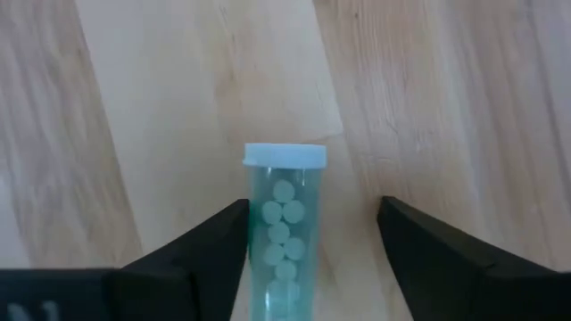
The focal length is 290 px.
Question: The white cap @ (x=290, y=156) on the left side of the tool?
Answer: yes

